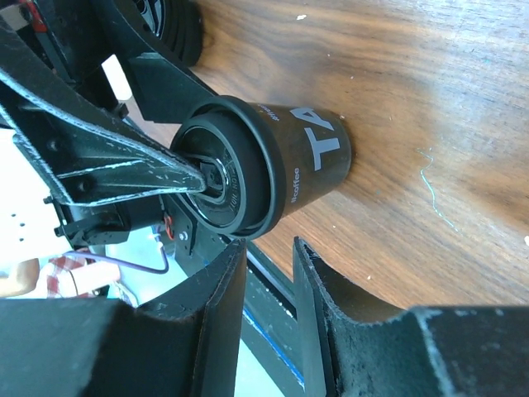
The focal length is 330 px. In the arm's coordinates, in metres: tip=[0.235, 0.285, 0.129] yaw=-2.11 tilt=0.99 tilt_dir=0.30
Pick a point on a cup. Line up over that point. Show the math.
Cup: at (277, 161)
Spot straight below the gripper: (398, 197)
Error right in the picture ≈ -0.023 m
Error up in the picture ≈ 0.032 m
Picture right, in the arm's axes = (cos(yaw), sin(yaw)) = (cos(-2.11), sin(-2.11)) = (-0.513, -0.858)
Picture up, in the arm's axes = (-sin(yaw), cos(yaw)) = (0.858, -0.513)
Move = error right × picture right + error up × picture up = -0.023 × (-0.513, -0.858) + 0.032 × (0.858, -0.513) = (0.039, 0.003) m
New position = tip + move = (0.235, 0.285) + (0.039, 0.003) = (0.274, 0.288) m
Distance to move = √(0.039² + 0.003²) = 0.039 m
Lined up before the move (within 0.02 m)? 0.039 ≥ 0.02, so no
